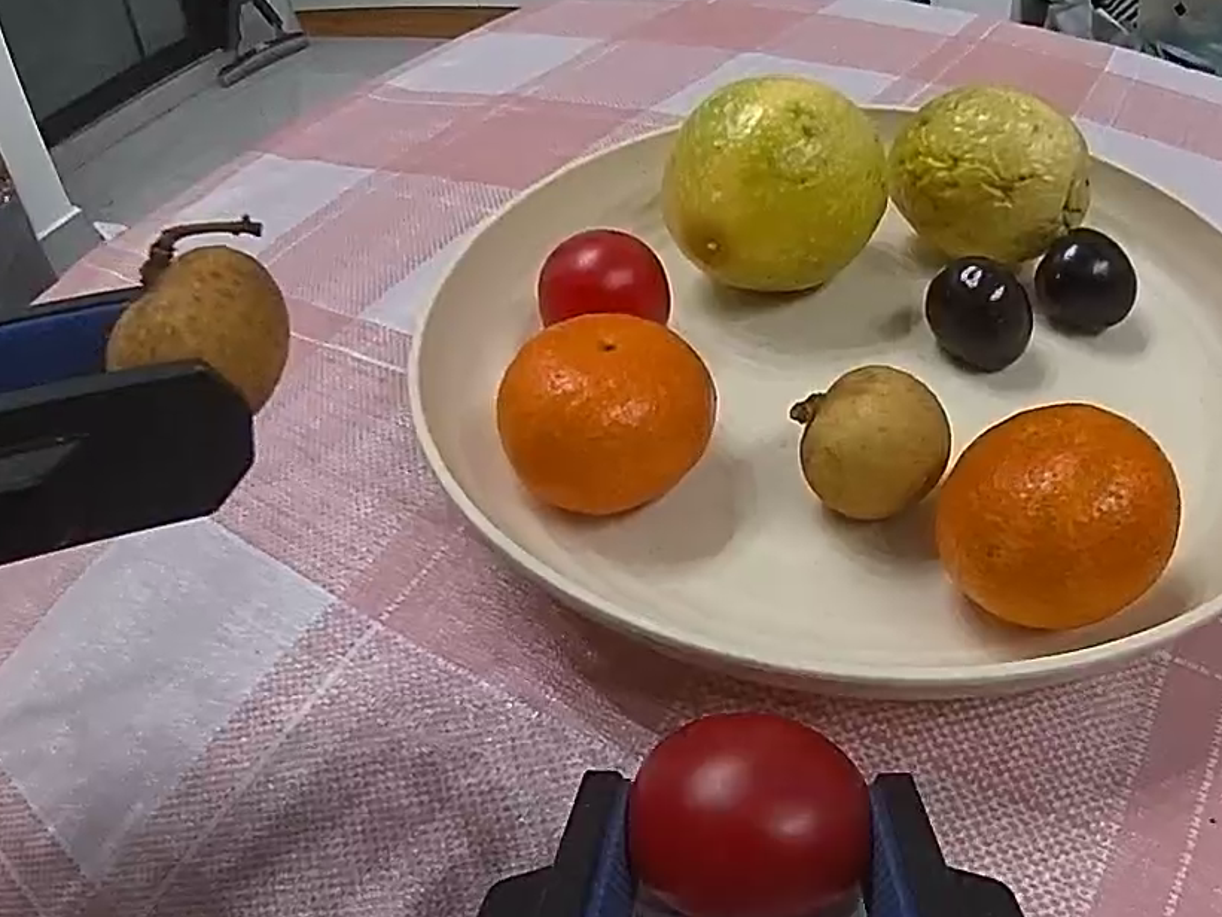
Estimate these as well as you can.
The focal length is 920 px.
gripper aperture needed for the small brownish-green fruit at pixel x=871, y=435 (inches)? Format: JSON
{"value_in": 1.1}
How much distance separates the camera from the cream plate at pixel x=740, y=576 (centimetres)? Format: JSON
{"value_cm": 16.5}
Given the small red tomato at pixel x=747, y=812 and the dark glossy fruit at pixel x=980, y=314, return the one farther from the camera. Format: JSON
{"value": "dark glossy fruit"}
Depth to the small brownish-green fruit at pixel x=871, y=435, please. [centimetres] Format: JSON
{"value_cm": 15.3}
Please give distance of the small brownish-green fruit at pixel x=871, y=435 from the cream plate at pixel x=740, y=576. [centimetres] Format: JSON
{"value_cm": 3.5}
